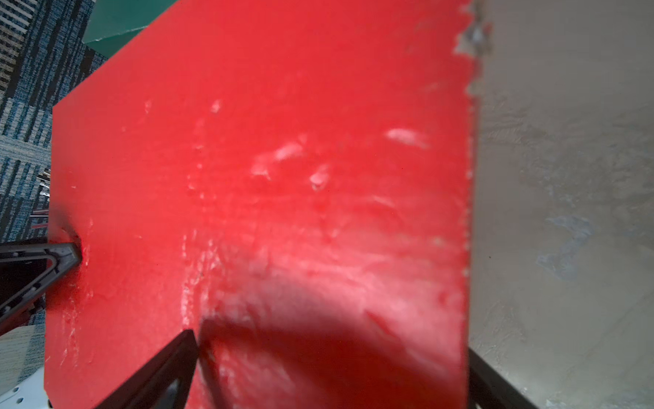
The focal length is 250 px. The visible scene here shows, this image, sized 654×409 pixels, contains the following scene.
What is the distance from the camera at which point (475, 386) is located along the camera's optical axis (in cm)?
7.3

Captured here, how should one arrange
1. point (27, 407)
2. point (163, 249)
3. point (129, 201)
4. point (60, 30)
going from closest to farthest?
point (163, 249) → point (129, 201) → point (27, 407) → point (60, 30)

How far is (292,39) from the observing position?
0.069 meters

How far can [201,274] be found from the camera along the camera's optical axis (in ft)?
0.342

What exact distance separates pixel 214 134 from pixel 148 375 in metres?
0.075

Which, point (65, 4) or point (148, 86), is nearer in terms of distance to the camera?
point (148, 86)

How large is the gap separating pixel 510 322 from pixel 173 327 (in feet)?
0.956

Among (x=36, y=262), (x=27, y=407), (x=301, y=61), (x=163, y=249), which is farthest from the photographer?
(x=27, y=407)

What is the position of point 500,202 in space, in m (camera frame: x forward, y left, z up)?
(0.273, -0.183, 0.002)

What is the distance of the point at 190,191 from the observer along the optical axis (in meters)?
0.104

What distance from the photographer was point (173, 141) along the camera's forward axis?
11.0 cm

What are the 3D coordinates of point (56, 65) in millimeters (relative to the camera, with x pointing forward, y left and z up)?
(508, 589, 281)

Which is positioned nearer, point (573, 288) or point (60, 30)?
point (573, 288)

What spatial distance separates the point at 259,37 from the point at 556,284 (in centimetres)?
31.1

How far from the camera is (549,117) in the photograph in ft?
0.879

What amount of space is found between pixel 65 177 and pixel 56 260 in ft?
0.265

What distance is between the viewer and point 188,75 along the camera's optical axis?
103mm

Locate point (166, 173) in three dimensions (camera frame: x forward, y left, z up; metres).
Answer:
(0.115, 0.077, 0.014)

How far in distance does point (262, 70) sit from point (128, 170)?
11.7 centimetres

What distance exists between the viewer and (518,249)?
0.258 meters

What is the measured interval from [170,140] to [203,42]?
4.3cm

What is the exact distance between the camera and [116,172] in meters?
0.151

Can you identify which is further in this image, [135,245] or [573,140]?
[573,140]
